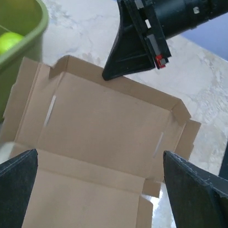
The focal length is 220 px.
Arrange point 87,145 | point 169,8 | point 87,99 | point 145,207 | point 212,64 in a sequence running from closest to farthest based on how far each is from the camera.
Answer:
point 169,8, point 87,99, point 87,145, point 145,207, point 212,64

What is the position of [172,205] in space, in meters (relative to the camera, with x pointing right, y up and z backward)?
(0.034, -0.053, -0.124)

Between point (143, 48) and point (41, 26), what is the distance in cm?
17.0

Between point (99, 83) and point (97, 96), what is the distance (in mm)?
20

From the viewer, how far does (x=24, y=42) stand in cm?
30.9

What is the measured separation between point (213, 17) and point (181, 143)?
196 millimetres

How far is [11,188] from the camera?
10.7 cm

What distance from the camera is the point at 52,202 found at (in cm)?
33.1

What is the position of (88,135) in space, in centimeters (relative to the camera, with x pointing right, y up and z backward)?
(-4.1, -3.5, -35.0)

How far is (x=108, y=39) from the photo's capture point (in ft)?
1.989

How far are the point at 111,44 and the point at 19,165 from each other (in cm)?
52.9

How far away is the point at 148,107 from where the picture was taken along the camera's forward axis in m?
0.354

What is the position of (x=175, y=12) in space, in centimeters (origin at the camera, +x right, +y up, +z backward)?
(6.7, 11.1, -23.6)

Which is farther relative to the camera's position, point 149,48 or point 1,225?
point 149,48

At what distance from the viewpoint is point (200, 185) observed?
0.087 metres

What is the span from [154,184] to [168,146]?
0.080m

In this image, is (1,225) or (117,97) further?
(117,97)

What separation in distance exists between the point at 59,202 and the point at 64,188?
0.85 inches

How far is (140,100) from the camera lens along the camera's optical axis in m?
0.349

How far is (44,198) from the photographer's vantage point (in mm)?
328

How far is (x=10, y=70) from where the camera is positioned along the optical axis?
32.5cm

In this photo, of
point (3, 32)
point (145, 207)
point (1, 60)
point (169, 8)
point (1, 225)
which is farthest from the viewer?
point (3, 32)

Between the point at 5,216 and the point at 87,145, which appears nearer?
the point at 5,216
